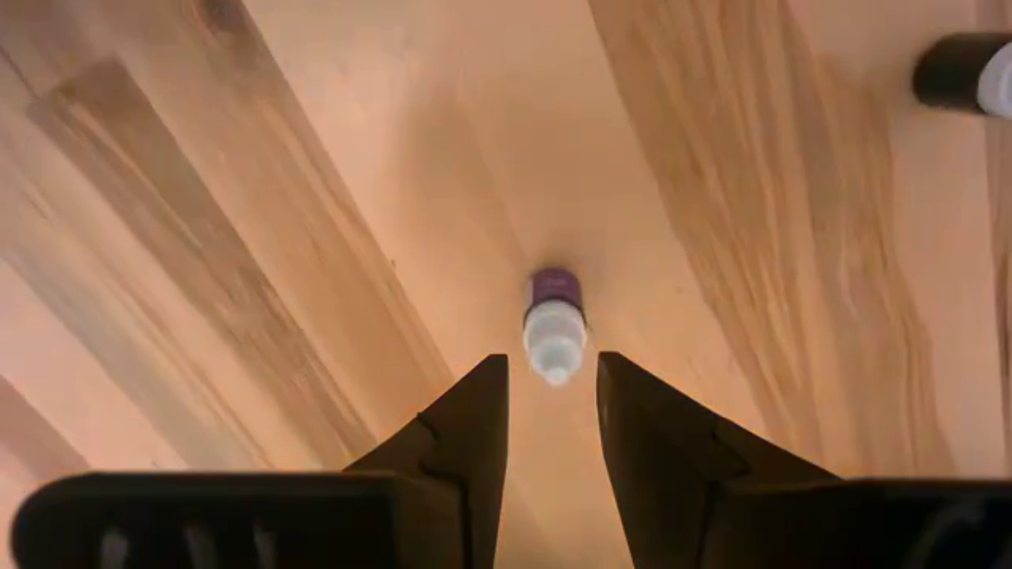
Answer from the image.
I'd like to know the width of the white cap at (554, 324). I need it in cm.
1.6 cm
